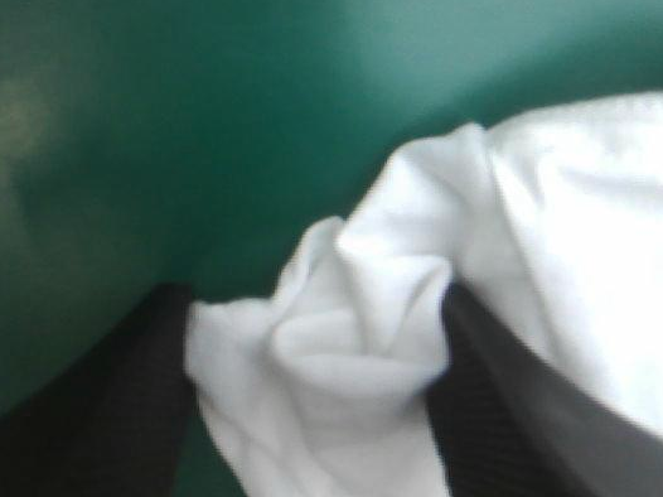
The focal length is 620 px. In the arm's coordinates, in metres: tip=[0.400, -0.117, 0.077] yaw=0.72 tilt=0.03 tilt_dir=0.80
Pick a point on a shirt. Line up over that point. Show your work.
Shirt: pixel (344, 332)
Where the gripper would land: (315, 326)
Error right in the image ~ 0.005 m
Error up in the image ~ 0.001 m
Image right, in the arm's axes = (cos(yaw), sin(yaw)) = (cos(0.72), sin(0.72)) = (0.752, 0.659)
Image up, in the arm's axes = (-sin(yaw), cos(yaw)) = (-0.659, 0.752)
Move = error right * image right + error up * image up = 0.005 * (0.752, 0.659) + 0.001 * (-0.659, 0.752) = (0.003, 0.004) m
Target = tip + move = (0.400, -0.117) + (0.003, 0.004) = (0.403, -0.113) m
Length of the move = sqrt(0.003**2 + 0.004**2) = 0.005 m
Lined up already (within 0.02 m)? 0.005 < 0.02, so yes
